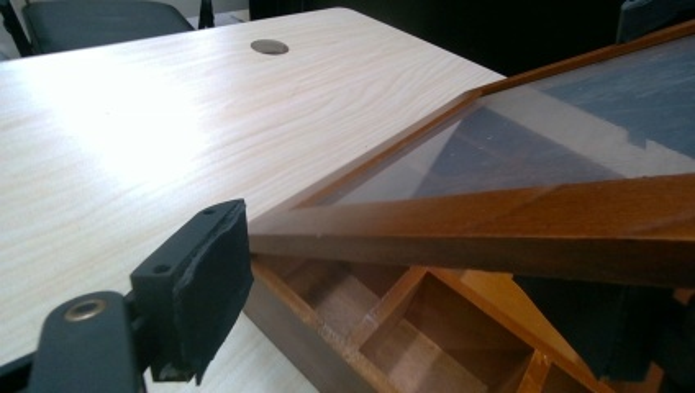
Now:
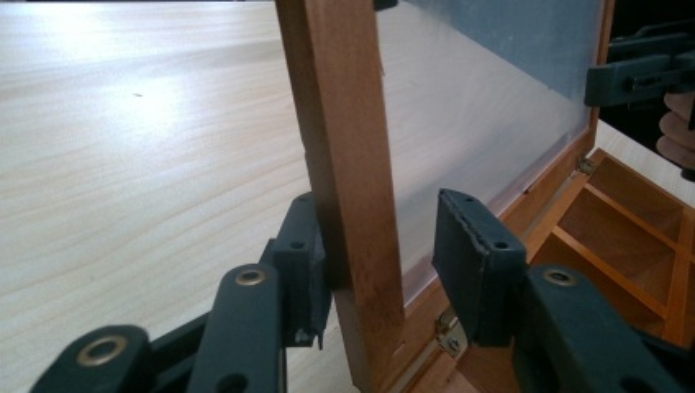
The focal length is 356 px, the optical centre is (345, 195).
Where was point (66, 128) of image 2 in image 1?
[55, 142]
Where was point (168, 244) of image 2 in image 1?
[130, 206]
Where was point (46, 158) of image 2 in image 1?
[42, 162]
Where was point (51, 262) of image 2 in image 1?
[51, 223]
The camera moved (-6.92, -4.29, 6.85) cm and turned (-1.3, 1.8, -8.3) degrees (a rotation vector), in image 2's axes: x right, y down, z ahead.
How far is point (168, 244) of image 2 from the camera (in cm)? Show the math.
Same point in image 1: (130, 206)
Lens distortion: small
Without the rotation = (130, 206) rotated by (1.3, -1.8, 8.3) degrees = (116, 165)
Shift in y = 165 - 244 = -79 px
Pixels from centre = 165 - 195 = -30 px
Depth = (focal length * move down - pixels from centre * move ahead) / shift = (356 * (-4.29) - (-30) * 6.85) / (-79) = (-1527.24 - (-205.5)) / (-79) = -1321.74 / (-79) = 16.7 cm
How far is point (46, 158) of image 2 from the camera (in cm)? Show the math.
Same point in image 1: (42, 162)
Lens distortion: small
Without the rotation = (42, 162) rotated by (1.3, -1.8, 8.3) degrees = (30, 107)
Shift in y = 107 - 158 = -51 px
Pixels from centre = 107 - 195 = -88 px
Depth = (focal length * move down - pixels from centre * move ahead) / shift = (356 * (-4.29) - (-88) * 6.85) / (-51) = (-1527.24 - (-602.8)) / (-51) = -924.44 / (-51) = 18.1 cm
